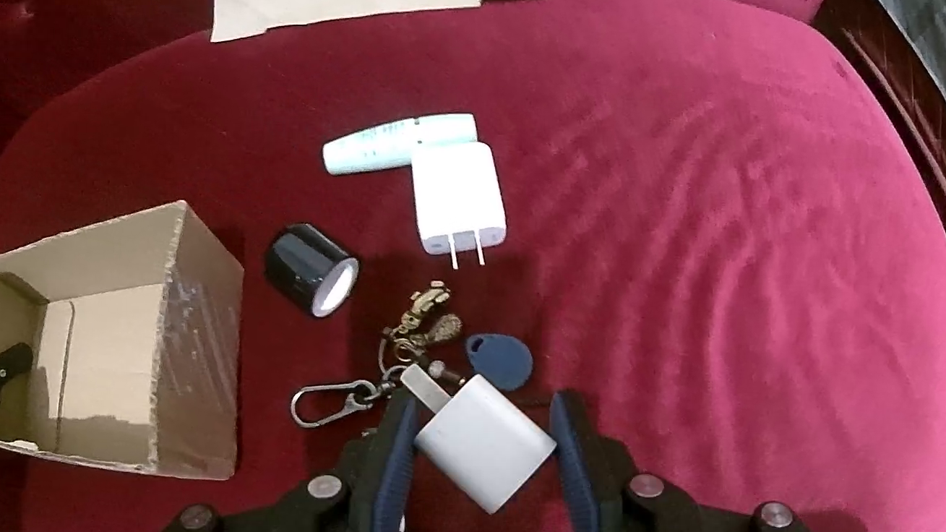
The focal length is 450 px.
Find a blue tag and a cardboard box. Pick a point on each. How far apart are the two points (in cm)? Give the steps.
Blue tag: pixel (500, 358), depth ≈ 20.9 cm
Cardboard box: pixel (126, 309), depth ≈ 20.8 cm
Difference in the image plane ≈ 23.0 cm
Depth difference = 20.9 − 20.8 = 0.1 cm
Total distance = √(difference in the image plane² + depth difference²) = √(23.0² + 0.1²) = 23.0 cm
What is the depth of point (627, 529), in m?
0.067
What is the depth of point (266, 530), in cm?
6.6
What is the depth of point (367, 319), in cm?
21.8
